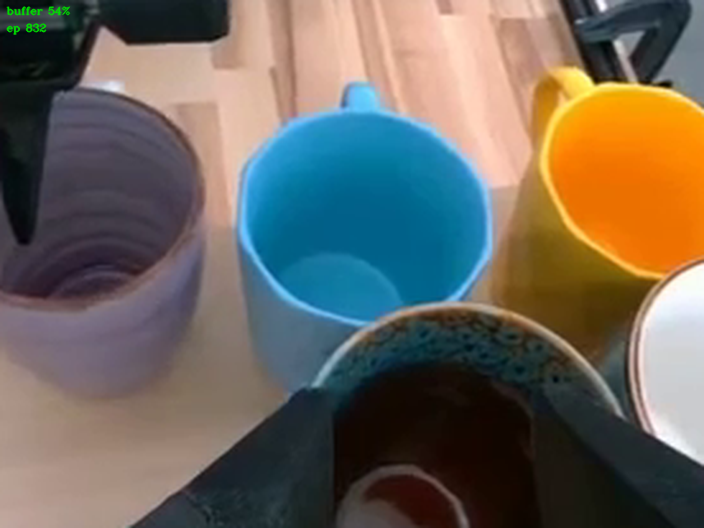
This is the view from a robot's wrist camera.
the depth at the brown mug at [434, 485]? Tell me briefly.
The depth of the brown mug at [434, 485] is 31.9 centimetres.

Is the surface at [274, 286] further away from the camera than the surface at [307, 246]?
nope

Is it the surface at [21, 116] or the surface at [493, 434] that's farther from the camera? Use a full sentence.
Between the surface at [493, 434] and the surface at [21, 116], the one that lies farther from the camera is the surface at [493, 434].

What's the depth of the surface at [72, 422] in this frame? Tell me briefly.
The scene depth at the surface at [72, 422] is 33.4 centimetres.

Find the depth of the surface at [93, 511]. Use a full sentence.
In camera coordinates, the surface at [93, 511] has a depth of 31.8 centimetres.

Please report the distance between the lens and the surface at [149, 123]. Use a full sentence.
Along the camera's viewing axis, the surface at [149, 123] is 28.6 centimetres out.

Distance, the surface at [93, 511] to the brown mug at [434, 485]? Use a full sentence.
The distance of the surface at [93, 511] from the brown mug at [434, 485] is about 13.2 centimetres.

